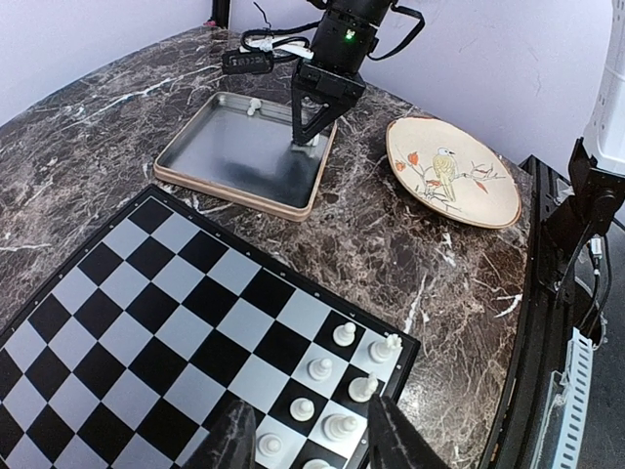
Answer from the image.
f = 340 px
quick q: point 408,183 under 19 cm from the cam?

No.

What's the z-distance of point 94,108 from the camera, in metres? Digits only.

0.380

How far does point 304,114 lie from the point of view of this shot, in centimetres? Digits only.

38.0

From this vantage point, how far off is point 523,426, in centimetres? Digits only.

22.6

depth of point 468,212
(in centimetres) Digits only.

35.8

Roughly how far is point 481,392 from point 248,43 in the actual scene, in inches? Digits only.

15.8

